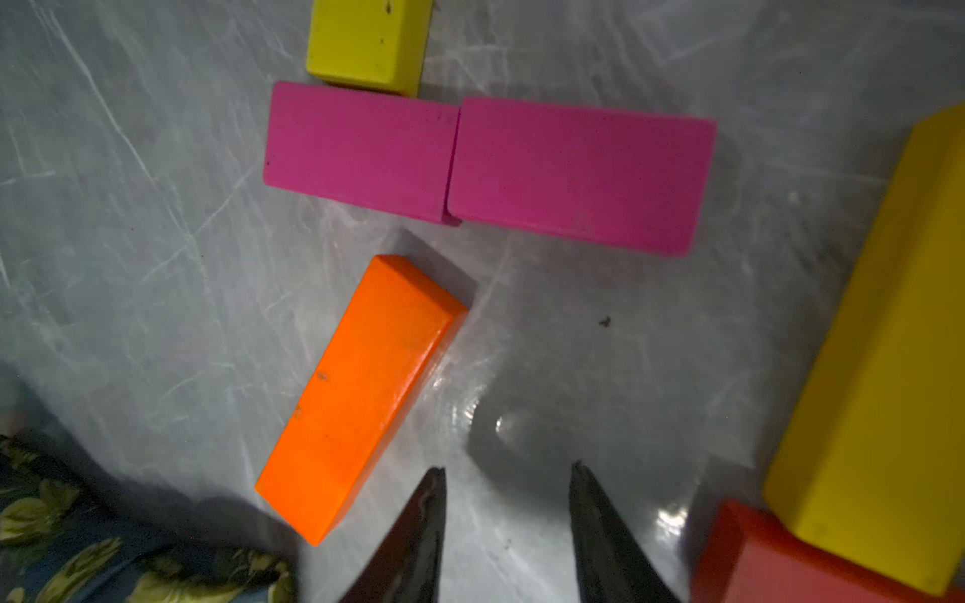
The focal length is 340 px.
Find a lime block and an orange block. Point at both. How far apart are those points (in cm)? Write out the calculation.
Lime block: at (367, 43), depth ≈ 9.2 cm
Orange block: at (360, 397), depth ≈ 10.0 cm
Gap in the image plane ≈ 9.2 cm
Depth gap = 10.0 - 9.2 = 0.8 cm
Total distance = √(gap in the image plane² + depth gap²) = √(9.2² + 0.8²) = 9.2 cm
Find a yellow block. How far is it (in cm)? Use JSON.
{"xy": [878, 366], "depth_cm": 7.0}
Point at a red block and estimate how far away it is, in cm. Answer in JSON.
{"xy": [742, 559], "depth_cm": 7.9}
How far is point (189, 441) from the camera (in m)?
0.14
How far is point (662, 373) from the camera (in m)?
0.09
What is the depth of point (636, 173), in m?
0.08
